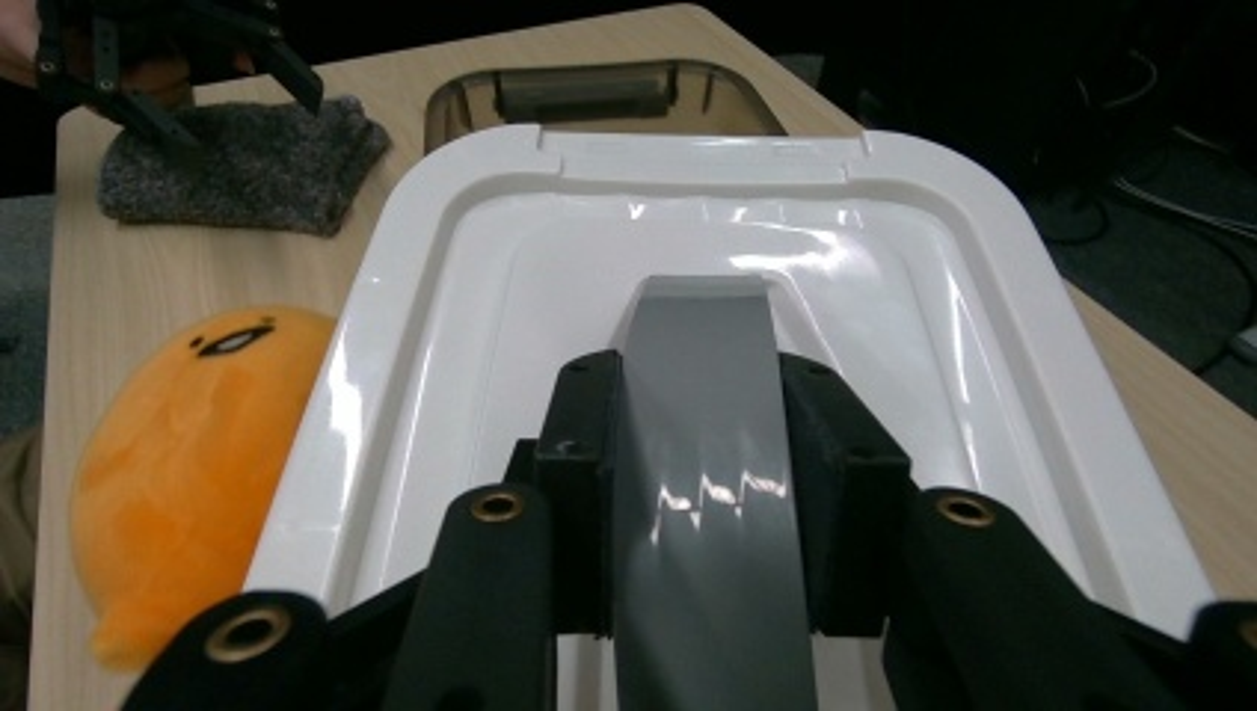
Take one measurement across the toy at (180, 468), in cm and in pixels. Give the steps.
Real size ≈ 13.0 cm
Endpoints: (110, 664), (238, 310)
Apparent size = sqrt((238 - 110)^2 + (664 - 310)^2) = 376 px
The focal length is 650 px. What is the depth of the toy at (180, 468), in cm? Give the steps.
Distance = focal length * real size / apparent size = 650 * 13.0 / 376 = 22.5 cm
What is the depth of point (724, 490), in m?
0.078
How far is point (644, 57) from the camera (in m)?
0.623
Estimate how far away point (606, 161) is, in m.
0.174
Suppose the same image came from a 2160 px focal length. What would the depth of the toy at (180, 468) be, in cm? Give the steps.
Distance = focal length * real size / apparent size = 2160 * 13.0 / 376 = 74.7 cm
